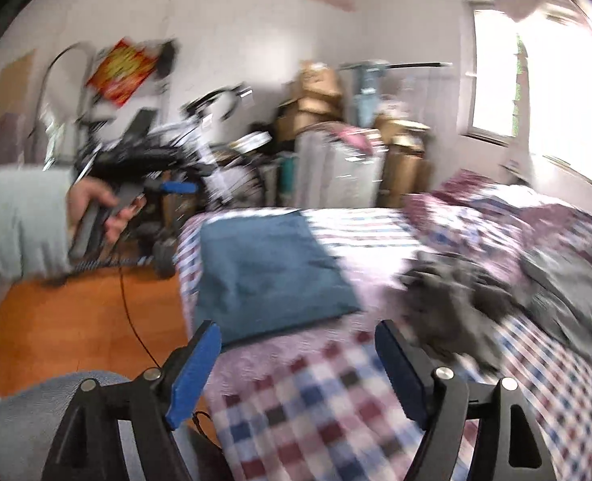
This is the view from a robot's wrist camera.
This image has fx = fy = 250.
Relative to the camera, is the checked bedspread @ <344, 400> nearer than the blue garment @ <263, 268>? Yes
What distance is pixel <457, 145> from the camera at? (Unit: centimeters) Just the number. 125.2
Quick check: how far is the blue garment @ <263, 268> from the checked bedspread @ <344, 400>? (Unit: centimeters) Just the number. 25.3
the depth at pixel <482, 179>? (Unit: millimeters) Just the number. 956
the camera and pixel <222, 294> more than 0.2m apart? Yes
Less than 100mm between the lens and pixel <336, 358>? No
